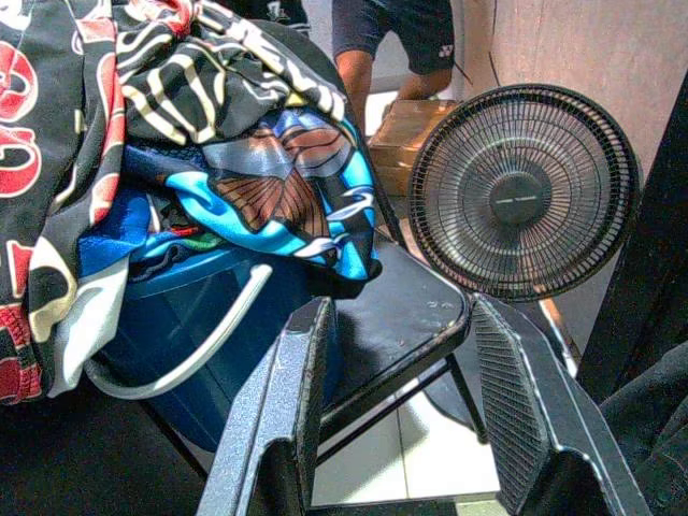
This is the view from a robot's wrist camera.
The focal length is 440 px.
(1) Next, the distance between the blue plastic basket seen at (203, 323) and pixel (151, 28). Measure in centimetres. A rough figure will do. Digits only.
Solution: 21
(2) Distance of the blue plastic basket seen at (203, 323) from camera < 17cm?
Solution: No.
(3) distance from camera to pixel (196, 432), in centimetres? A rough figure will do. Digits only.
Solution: 45
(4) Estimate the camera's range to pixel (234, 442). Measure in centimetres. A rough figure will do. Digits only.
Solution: 7
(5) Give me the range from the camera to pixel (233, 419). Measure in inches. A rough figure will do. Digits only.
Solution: 3
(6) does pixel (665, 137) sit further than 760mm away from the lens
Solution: No.
